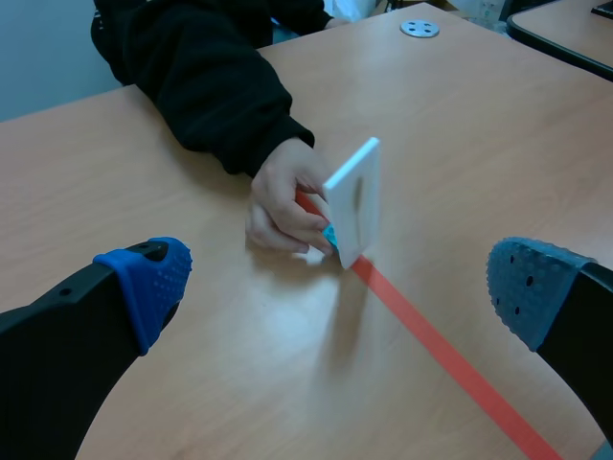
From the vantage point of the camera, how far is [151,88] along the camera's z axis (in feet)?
1.502

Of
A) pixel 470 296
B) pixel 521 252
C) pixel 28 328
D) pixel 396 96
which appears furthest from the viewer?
pixel 396 96

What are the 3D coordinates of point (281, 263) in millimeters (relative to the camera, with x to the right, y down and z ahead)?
(-27, 25, 359)

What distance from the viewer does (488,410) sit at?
0.283 meters

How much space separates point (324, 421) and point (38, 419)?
0.797ft

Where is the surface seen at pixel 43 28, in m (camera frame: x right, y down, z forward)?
(-0.480, -0.377, 0.674)

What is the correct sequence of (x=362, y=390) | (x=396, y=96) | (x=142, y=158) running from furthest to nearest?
1. (x=396, y=96)
2. (x=142, y=158)
3. (x=362, y=390)

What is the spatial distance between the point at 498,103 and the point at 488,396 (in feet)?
1.345

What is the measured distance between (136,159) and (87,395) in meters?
0.415

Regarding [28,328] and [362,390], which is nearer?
[28,328]

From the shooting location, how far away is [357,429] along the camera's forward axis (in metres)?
0.274

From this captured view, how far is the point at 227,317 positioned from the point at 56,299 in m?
0.260

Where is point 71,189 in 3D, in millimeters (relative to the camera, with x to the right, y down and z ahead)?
(-262, -53, 411)

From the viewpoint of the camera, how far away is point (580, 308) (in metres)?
0.079

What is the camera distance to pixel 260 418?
0.277 m

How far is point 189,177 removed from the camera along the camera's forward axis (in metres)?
0.425

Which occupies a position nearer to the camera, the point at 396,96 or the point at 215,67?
the point at 215,67

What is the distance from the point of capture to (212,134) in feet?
1.278

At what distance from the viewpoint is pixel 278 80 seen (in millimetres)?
413

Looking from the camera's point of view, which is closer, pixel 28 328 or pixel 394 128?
pixel 28 328

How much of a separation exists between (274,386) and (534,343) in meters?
0.233

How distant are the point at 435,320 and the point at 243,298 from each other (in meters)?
0.169

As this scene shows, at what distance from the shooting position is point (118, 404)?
0.279 meters
